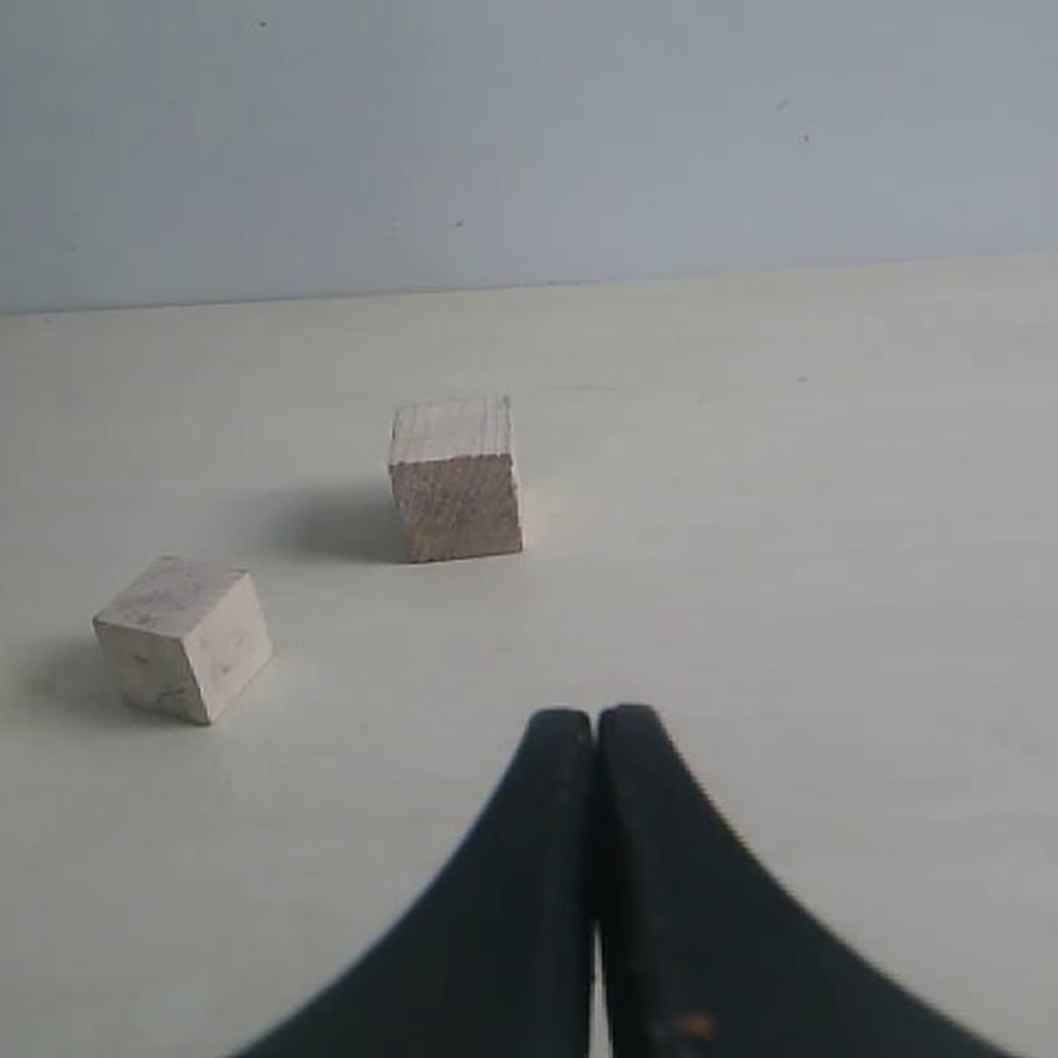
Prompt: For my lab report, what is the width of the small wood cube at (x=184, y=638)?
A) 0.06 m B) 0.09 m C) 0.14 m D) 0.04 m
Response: A)

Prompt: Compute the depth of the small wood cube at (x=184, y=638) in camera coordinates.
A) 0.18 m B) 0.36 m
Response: B)

